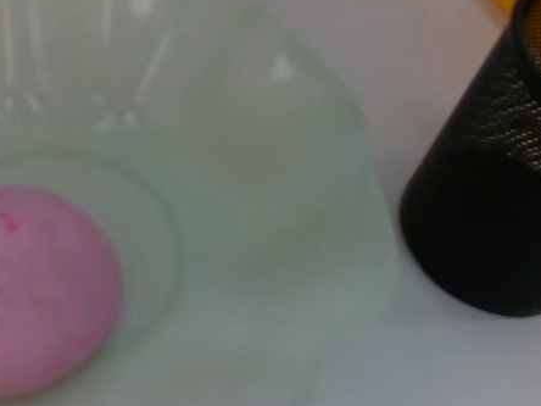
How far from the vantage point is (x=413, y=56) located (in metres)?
0.372

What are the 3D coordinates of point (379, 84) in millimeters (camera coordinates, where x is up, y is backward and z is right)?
(56, -357, 52)

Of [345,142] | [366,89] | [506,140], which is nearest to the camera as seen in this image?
[506,140]

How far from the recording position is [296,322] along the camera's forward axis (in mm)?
254

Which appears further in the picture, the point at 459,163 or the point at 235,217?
the point at 235,217

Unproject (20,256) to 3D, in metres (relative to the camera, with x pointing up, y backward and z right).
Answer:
(-0.016, -0.218, -0.074)

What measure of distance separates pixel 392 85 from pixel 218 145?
0.339ft

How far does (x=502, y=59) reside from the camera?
9.10 inches

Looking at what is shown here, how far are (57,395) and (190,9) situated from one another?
0.151 metres

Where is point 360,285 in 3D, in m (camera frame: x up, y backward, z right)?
(-0.027, -0.244, 0.029)

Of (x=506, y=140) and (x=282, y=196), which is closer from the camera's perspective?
(x=506, y=140)

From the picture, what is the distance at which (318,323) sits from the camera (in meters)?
0.250

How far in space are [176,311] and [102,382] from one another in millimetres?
36

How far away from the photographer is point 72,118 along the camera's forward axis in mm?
302

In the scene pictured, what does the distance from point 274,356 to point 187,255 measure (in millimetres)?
54

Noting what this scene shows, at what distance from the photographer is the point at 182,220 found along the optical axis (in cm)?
28.9

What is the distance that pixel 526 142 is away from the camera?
0.232 meters

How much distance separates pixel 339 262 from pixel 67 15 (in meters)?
0.142

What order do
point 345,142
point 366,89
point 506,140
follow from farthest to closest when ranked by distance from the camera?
point 366,89, point 345,142, point 506,140

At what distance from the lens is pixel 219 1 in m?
0.289

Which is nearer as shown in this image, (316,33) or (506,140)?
(506,140)

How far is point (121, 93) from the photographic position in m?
0.306

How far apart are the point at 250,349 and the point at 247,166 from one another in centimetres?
7.4
